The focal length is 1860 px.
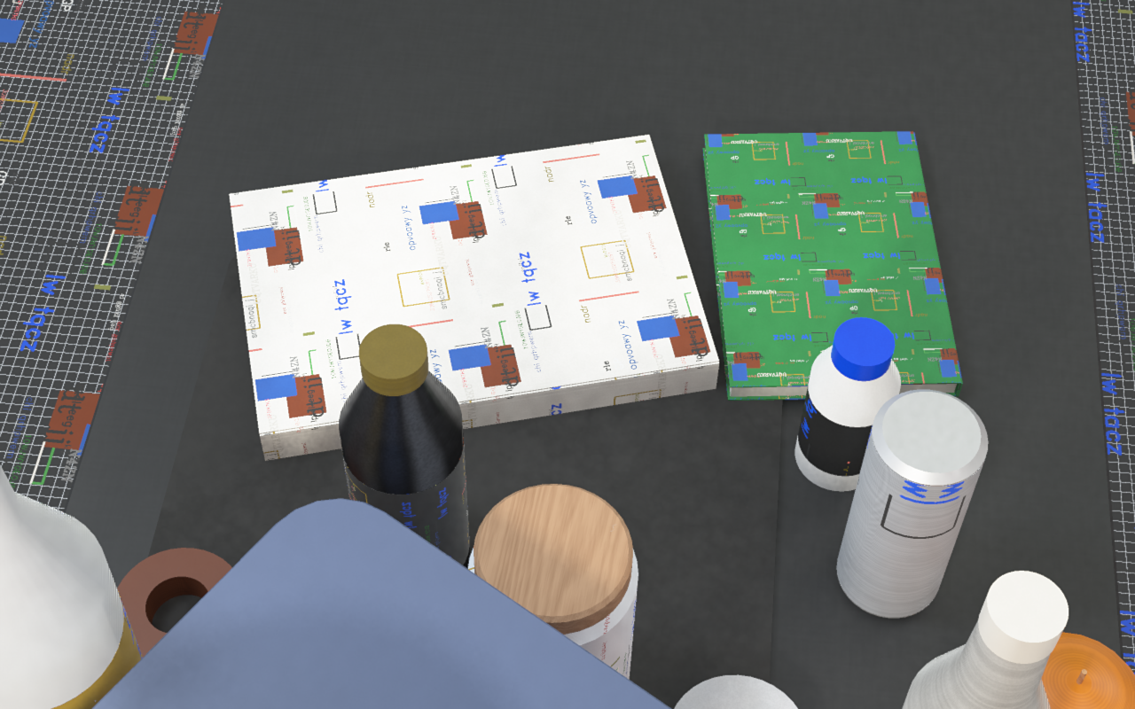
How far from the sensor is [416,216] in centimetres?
106.1

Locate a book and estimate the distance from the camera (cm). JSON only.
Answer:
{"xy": [481, 283], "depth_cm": 103.3}

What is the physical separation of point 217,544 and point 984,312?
44.8cm

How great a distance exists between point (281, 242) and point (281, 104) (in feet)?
0.45

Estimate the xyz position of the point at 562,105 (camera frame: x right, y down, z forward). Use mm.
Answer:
(-3, -155, 1152)

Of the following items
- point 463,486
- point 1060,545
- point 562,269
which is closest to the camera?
point 463,486

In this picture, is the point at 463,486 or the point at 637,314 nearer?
the point at 463,486

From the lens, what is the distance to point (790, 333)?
1.03 meters

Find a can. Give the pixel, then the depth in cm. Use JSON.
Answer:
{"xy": [910, 502], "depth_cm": 85.2}

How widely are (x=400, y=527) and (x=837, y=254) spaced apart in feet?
1.29

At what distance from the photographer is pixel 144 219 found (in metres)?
2.25

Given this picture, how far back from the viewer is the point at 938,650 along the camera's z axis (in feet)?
3.06

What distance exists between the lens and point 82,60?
241.2 cm

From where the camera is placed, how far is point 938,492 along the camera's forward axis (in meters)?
0.84

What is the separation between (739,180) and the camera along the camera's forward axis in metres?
1.10

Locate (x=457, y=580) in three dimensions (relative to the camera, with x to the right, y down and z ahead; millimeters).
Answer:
(-44, 92, 753)

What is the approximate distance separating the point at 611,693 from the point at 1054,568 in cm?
33.5

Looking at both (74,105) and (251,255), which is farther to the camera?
(74,105)

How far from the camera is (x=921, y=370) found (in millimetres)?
1015
